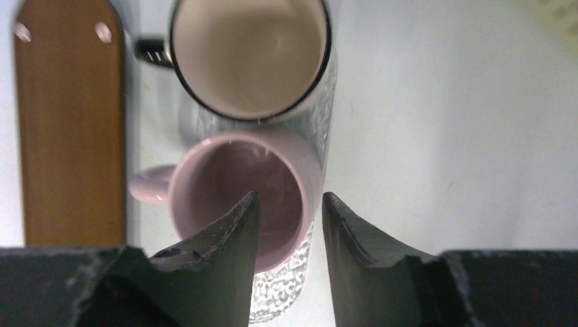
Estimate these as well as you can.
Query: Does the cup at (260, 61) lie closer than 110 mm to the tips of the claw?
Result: no
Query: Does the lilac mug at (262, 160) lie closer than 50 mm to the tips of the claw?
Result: no
